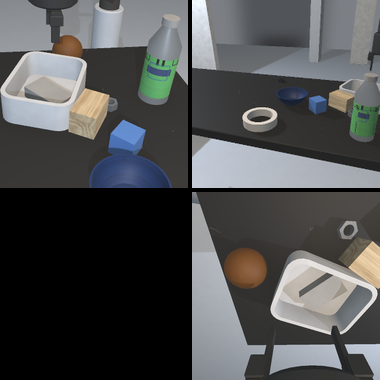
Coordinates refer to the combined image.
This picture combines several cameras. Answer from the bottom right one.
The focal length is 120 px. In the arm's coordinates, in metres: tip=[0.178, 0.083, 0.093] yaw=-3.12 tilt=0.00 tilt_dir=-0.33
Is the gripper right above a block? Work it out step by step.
Block: pixel (322, 291)
Spot straight below the gripper: (299, 283)
Offset right in the image ≈ 0.043 m
Offset up in the image ≈ -0.006 m
Image right, in the arm's axes = (cos(yaw), sin(yaw)) = (cos(-3.12), sin(-3.12)) = (-1.000, -0.022)
Image up, in the arm's axes = (-sin(yaw), cos(yaw)) = (0.022, -1.000)
Move = offset right * image right + offset up * image up = 0.043 * (-1.000, -0.022) + (-0.006) * (0.022, -1.000) = (-0.043, 0.005) m
Goal = tip + move = (0.178, 0.083) + (-0.043, 0.005) = (0.135, 0.088) m
Distance to move = sqrt((-0.043)^2 + 0.005^2) = 0.043 m
Lined up (within 0.02 m)? 0.043 >= 0.02, so no
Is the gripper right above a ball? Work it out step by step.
Ball: pixel (245, 268)
Spot straight below the gripper: (299, 283)
Offset right in the image ≈ -0.078 m
Offset up in the image ≈ 0.057 m
Image right, in the arm's axes = (cos(yaw), sin(yaw)) = (cos(-3.12), sin(-3.12)) = (-1.000, -0.022)
Image up, in the arm's axes = (-sin(yaw), cos(yaw)) = (0.022, -1.000)
Move = offset right * image right + offset up * image up = -0.078 * (-1.000, -0.022) + 0.057 * (0.022, -1.000) = (0.079, -0.055) m
Goal = tip + move = (0.178, 0.083) + (0.079, -0.055) = (0.257, 0.028) m
Distance to move = sqrt(0.079^2 + (-0.055)^2) = 0.096 m
Lined up (within 0.02 m)? 0.096 >= 0.02, so no
